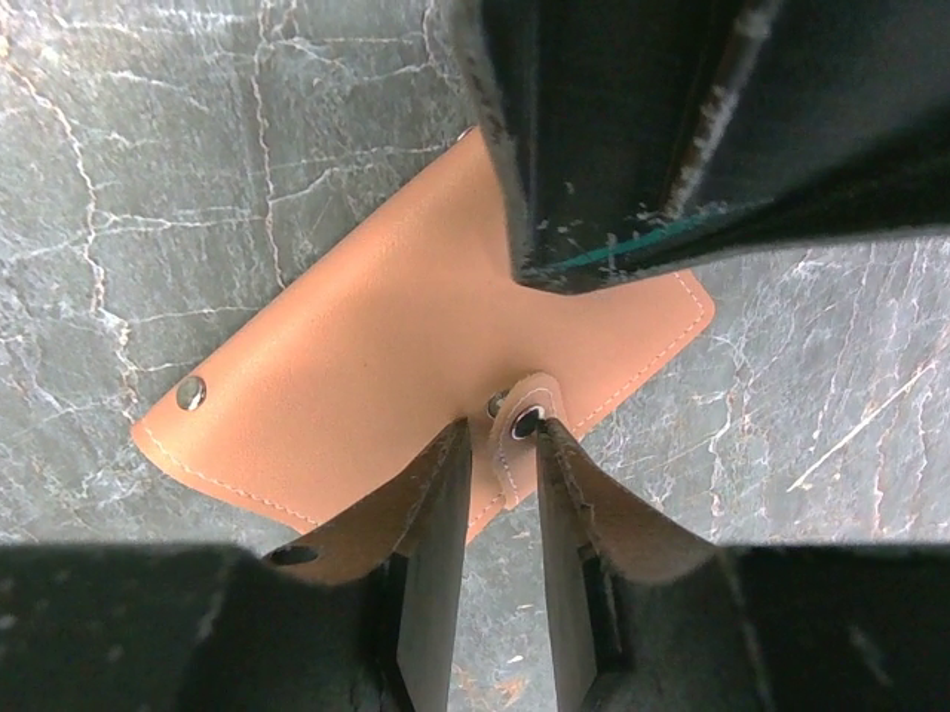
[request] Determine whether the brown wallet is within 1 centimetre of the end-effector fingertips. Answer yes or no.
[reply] No
